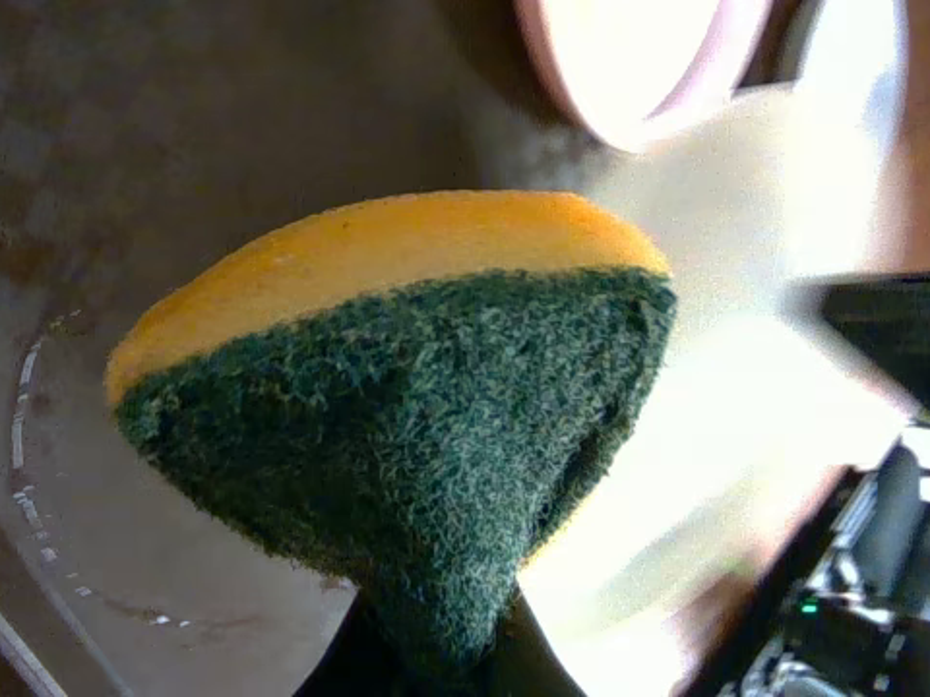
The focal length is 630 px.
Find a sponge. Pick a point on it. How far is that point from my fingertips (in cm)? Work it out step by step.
Where the fingertips would meet: pixel (438, 572), depth ≈ 9.5 cm
Sponge: pixel (376, 390), depth ≈ 6.5 cm
Ahead = object depth - fingertip depth = 6.5 - 9.5 = -3.0 cm
Right of the fingertips ≈ -0.6 cm
Down from the fingertips ≈ -3.0 cm
Total distance = √(ahead² + right² + down²) = √((-3.0)² + (-0.6)² + (-3.0)²) = 4.3 cm
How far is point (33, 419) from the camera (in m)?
0.17
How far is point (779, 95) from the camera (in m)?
0.39
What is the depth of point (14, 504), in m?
0.17
